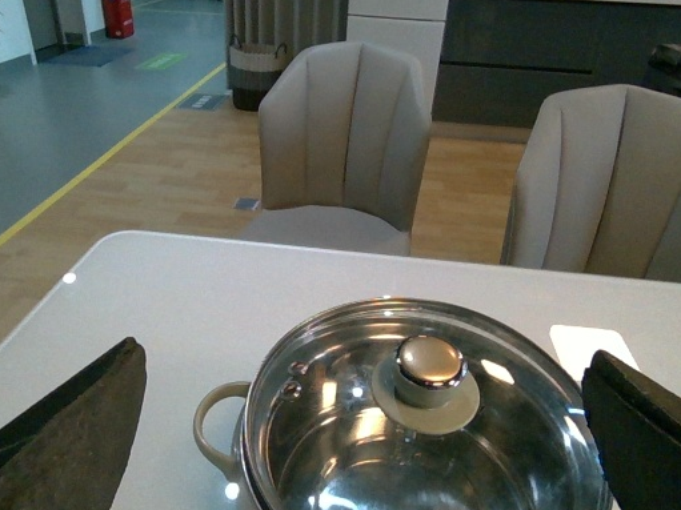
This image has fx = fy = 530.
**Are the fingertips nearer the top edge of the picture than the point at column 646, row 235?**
no

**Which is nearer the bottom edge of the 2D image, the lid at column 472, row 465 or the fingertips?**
the lid at column 472, row 465

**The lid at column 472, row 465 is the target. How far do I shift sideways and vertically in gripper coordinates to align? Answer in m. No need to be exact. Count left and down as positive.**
[-0.11, 0.28]

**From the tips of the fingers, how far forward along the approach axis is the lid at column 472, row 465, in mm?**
194

